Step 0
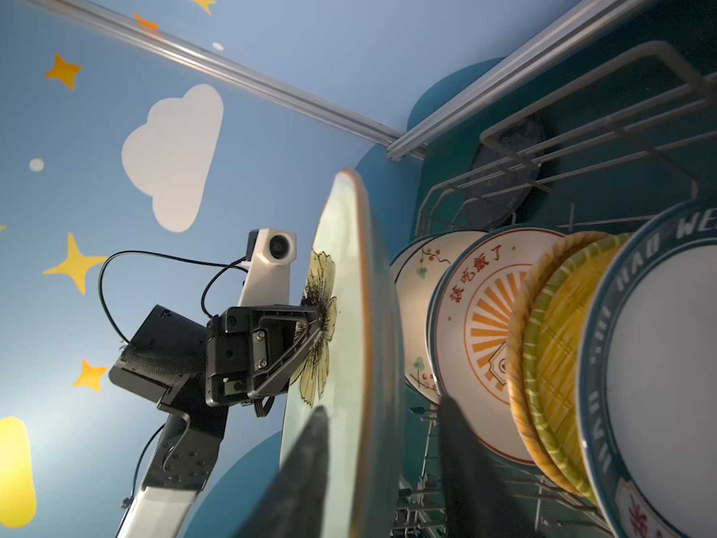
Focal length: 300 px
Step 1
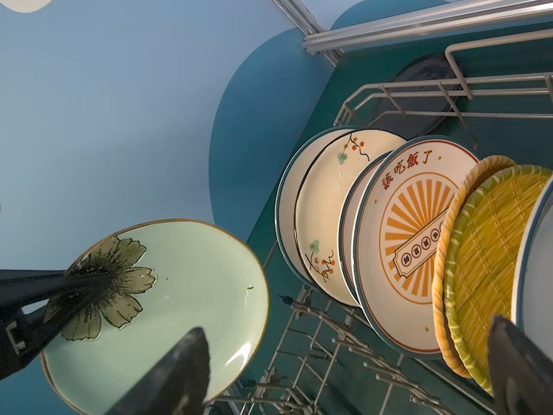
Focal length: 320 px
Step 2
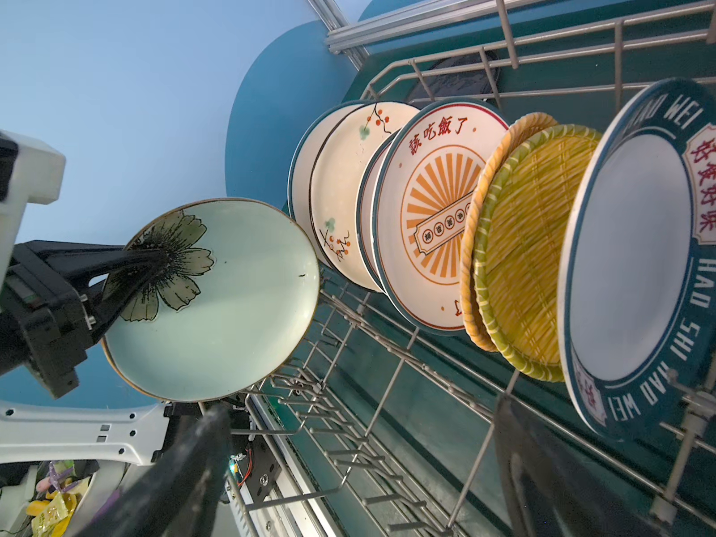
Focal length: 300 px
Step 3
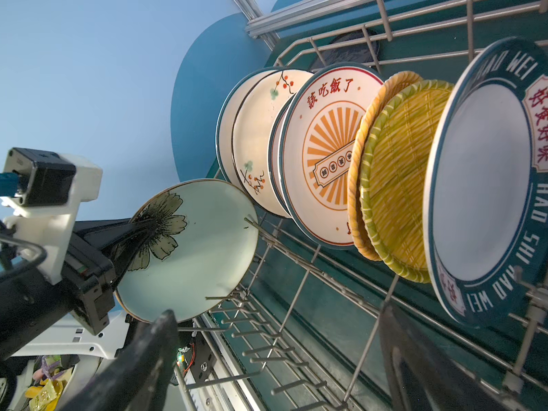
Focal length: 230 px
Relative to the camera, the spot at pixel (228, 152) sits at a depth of 0.309 m.
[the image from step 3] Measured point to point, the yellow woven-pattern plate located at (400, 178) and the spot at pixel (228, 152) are 0.208 m apart.
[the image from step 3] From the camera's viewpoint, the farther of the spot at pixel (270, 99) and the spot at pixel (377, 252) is the spot at pixel (270, 99).
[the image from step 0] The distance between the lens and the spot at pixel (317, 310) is 0.218 m.
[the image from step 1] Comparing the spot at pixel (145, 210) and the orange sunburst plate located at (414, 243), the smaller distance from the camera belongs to the orange sunburst plate located at (414, 243).
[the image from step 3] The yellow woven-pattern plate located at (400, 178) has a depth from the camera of 0.220 m.
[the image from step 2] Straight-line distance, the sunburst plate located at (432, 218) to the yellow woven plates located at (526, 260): 0.083 m.
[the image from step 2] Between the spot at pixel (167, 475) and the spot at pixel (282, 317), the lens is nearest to the spot at pixel (167, 475).
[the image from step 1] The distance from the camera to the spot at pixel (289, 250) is 0.377 m.
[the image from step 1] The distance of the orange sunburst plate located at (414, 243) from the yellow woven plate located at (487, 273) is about 0.075 m.
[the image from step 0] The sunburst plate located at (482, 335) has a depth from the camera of 0.282 m.
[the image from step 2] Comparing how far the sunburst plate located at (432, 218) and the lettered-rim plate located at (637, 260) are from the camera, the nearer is the lettered-rim plate.
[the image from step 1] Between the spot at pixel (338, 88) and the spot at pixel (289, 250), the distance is 0.500 m.
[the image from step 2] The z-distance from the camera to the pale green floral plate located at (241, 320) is 0.320 m.
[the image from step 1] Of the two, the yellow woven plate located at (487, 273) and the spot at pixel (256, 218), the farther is the spot at pixel (256, 218).
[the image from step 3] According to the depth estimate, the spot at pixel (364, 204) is 0.194 m from the camera.
